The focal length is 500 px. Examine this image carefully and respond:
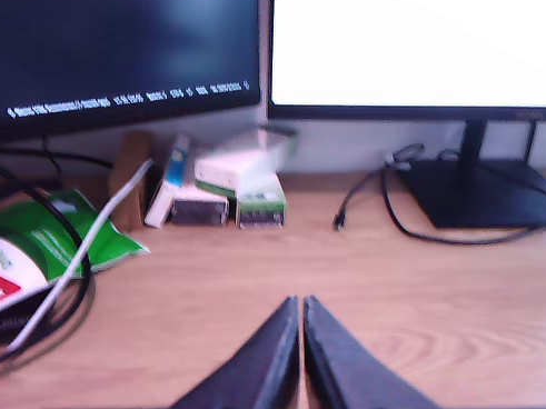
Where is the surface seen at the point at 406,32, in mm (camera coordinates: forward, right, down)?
(473, 126, -162)

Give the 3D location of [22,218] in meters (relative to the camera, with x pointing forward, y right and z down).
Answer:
(0.451, -0.221, 0.012)

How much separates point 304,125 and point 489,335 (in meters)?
0.331

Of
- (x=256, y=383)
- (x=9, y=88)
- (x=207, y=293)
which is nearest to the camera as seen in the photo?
(x=256, y=383)

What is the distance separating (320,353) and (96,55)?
0.341 metres

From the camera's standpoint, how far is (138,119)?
41.5 cm

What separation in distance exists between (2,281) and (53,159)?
0.230 meters

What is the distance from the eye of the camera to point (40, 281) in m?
0.390

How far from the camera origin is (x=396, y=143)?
2.119 ft

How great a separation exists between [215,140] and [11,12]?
29.6 cm

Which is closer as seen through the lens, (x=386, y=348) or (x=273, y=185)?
(x=386, y=348)

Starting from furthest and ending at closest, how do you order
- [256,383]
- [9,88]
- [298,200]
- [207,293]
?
1. [298,200]
2. [207,293]
3. [9,88]
4. [256,383]

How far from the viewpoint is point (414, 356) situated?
1.172 feet

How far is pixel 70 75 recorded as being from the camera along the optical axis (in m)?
0.369

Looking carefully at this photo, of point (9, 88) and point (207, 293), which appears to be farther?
point (207, 293)

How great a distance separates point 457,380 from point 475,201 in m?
0.275

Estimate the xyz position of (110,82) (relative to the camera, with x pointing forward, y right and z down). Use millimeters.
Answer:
(391, -125, -94)

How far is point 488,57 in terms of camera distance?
48.8 cm

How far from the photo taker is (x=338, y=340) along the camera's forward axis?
0.104m

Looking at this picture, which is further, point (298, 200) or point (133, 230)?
point (298, 200)

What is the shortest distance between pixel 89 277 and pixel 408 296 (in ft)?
0.844

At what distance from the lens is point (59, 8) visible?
1.147 ft

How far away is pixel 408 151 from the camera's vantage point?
2.144ft
